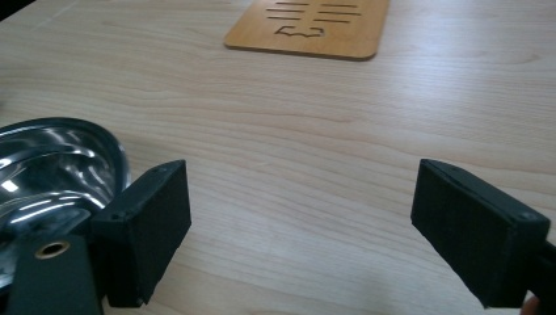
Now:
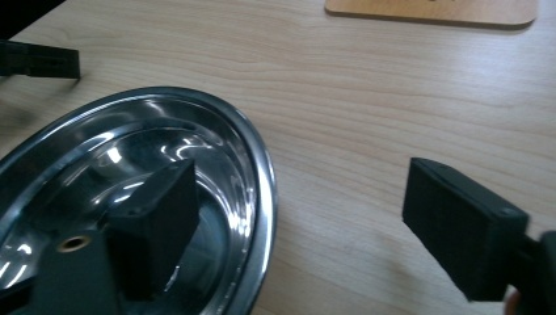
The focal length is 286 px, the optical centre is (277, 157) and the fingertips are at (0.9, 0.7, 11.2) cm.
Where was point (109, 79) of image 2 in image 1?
[22, 109]
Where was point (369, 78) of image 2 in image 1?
[250, 102]
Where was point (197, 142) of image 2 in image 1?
[90, 164]
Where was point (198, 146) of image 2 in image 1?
[91, 167]
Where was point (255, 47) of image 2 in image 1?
[161, 78]
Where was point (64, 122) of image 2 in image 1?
out of view
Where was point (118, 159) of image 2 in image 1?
[16, 182]
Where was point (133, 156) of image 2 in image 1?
[30, 179]
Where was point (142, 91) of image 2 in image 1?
[34, 122]
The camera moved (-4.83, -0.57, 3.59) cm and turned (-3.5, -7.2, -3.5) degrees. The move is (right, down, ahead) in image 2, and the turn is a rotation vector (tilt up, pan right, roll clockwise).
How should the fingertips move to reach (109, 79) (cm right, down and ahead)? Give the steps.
Same point in image 1: (22, 109)
Lens distortion: small
Corrected for the turn = (22, 109) rotated by (3.5, 7.2, 3.5) degrees = (81, 83)
Parallax in x = 81 − 109 = -28 px
Pixels from centre = 81 − 277 = -196 px
Depth = (focal length × move right − pixels from centre × move ahead) ÷ parallax = (286 × (-4.83) − (-196) × 3.59) ÷ (-28) = (-1381.38 − (-703.64)) ÷ (-28) = -677.74 ÷ (-28) = 24.2 cm
Right of the camera = (x − centre x) × depth ÷ focal length = (109 − 277) × 24.2 ÷ 286 = -14.2 cm
Down from the camera = (y − centre y) × depth ÷ focal length = (79 − 157) × 24.2 ÷ 286 = -6.6 cm
Offset = (right, down, depth) − fingertips = (-14.2, -6.6, 24.2) − (0.9, 0.7, 11.2) = (-15.1, -7.3, 13.0) cm
Would closing now pinch that exact spot? no
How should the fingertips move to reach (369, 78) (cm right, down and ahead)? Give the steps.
Same point in image 1: (250, 102)
Lens distortion: small
Corrected for the turn = (250, 102) rotated by (3.5, 7.2, 3.5) degrees = (290, 83)
Parallax in x = 290 − 369 = -79 px
Pixels from centre = 290 − 277 = 13 px
Depth = (focal length × move right − pixels from centre × move ahead) ÷ parallax = (286 × (-4.83) − 13 × 3.59) ÷ (-79) = (-1381.38 − 46.67) ÷ (-79) = -1428.05 ÷ (-79) = 18.1 cm
Right of the camera = (x − centre x) × depth ÷ focal length = (369 − 277) × 18.1 ÷ 286 = 5.8 cm
Down from the camera = (y − centre y) × depth ÷ focal length = (78 − 157) × 18.1 ÷ 286 = -5.0 cm
Offset = (right, down, depth) − fingertips = (5.8, -5.0, 18.1) − (0.9, 0.7, 11.2) = (4.9, -5.7, 6.9) cm
Would closing now pinch that exact spot? no
